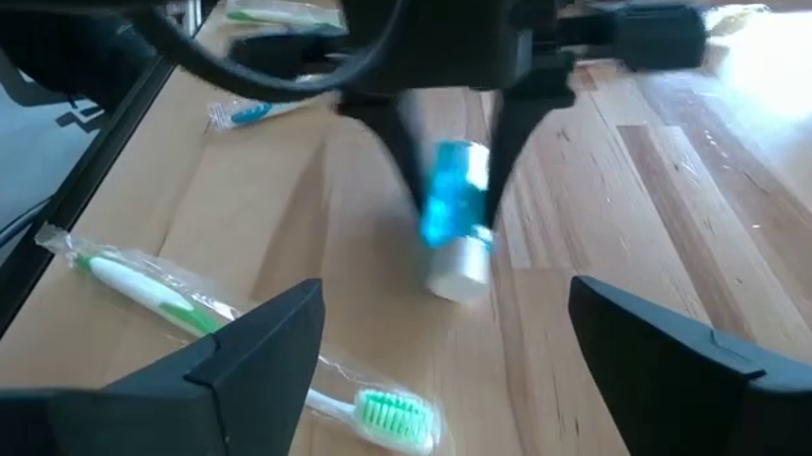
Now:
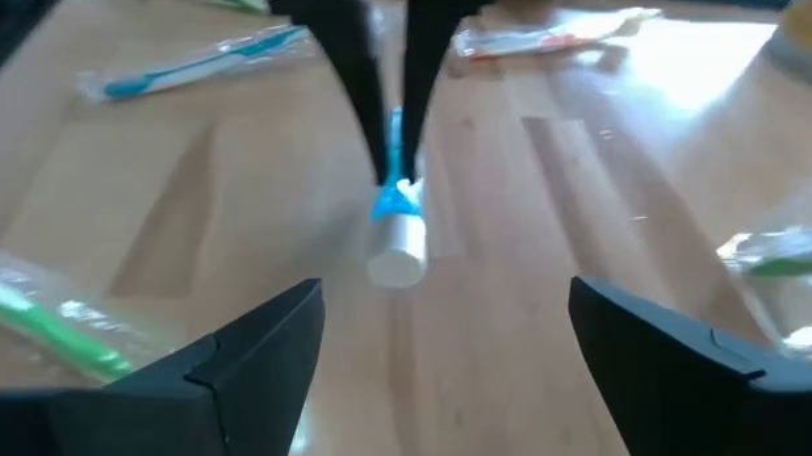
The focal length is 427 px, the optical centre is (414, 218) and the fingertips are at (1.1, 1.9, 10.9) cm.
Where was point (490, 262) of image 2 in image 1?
[597, 271]
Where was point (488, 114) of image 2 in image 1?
[582, 125]
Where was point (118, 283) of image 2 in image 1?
[258, 286]
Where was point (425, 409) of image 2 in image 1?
[543, 413]
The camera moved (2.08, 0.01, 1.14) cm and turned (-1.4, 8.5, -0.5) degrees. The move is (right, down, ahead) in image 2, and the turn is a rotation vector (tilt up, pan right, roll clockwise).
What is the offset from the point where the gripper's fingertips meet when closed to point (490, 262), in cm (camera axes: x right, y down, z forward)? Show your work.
In image 1: (597, 271)
Lens distortion: small
Corrected for the turn = (597, 271) rotated by (1.4, -8.5, 0.5) degrees = (525, 259)
Parallax in x = 525 - 490 = 35 px
Pixels from centre = 525 - 414 = 111 px
Depth = (focal length · move right - pixels from centre · move ahead) / parallax = (427 · 2.08 - 111 · 1.14) / 35 = (888.16 - 126.54) / 35 = 761.62 / 35 = 21.8 cm
Right of the camera = (x - centre x) · depth / focal length = (490 - 414) · 21.8 / 427 = 3.9 cm
Down from the camera = (y - centre y) · depth / focal length = (262 - 218) · 21.8 / 427 = 2.2 cm
Offset = (right, down, depth) - fingertips = (3.9, 2.2, 21.8) - (1.1, 1.9, 10.9) = (2.8, 0.3, 10.9) cm
Between the fingers? no
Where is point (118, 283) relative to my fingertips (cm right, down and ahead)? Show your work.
In image 1: (258, 286)
Lens distortion: small
Corrected for the turn = (258, 286) rotated by (1.4, -8.5, 0.5) degrees = (182, 278)
Parallax in x = 182 - 118 = 64 px
Pixels from centre = 182 - 414 = -232 px
Depth = (focal length · move right - pixels from centre · move ahead) / parallax = (427 · 2.08 - (-232) · 1.14) / 64 = (888.16 - (-264.48)) / 64 = 1152.64 / 64 = 18.0 cm
Right of the camera ≈ -12.7 cm
Down from the camera ≈ 2.8 cm
Offset = (right, down, depth) - fingertips = (-12.7, 2.8, 18.0) - (1.1, 1.9, 10.9) = (-13.8, 0.9, 7.1) cm
Between the fingers? no
